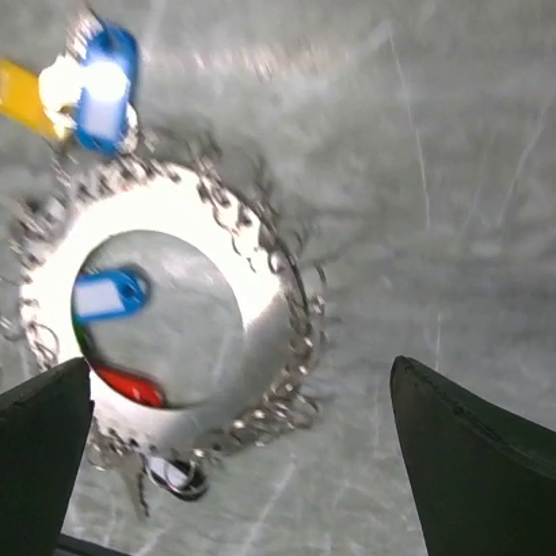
> Should a gripper that must stay clear of the yellow-headed key at pixel (11, 92) avoid moving right from the blue key at pixel (110, 65), as seen by the camera?
no
> If you reflected this image in a mirror held along its bottom edge, would the reflection show the blue key at pixel (110, 65) to the right or left of the yellow-headed key at pixel (11, 92)?
right
